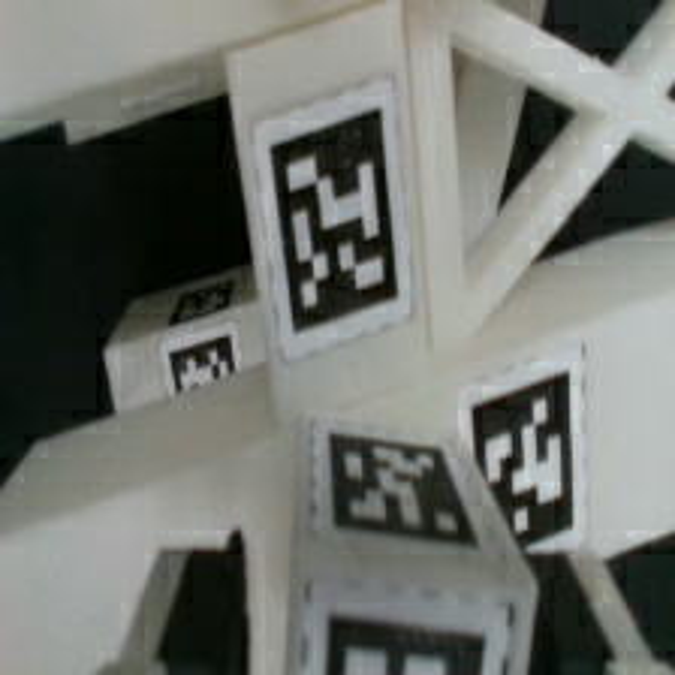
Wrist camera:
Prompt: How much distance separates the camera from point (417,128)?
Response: Somewhere near 88 mm.

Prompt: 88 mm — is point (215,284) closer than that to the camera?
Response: No

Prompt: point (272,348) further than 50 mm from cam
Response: Yes

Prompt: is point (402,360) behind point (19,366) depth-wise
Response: No

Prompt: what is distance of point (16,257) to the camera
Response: Estimated at 177 mm.

